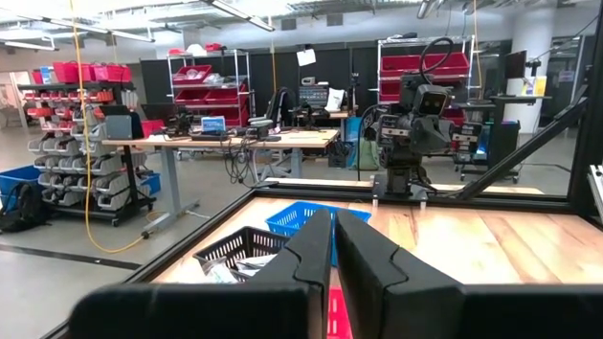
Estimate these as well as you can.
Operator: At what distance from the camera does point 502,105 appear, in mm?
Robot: 3405 mm.
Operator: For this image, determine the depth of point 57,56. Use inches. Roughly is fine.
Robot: 183 in.
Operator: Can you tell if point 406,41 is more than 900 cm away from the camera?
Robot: No.
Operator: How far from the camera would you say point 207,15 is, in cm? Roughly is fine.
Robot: 459 cm.
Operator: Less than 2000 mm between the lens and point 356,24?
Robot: No.
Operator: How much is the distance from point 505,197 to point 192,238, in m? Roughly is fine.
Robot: 0.68 m.
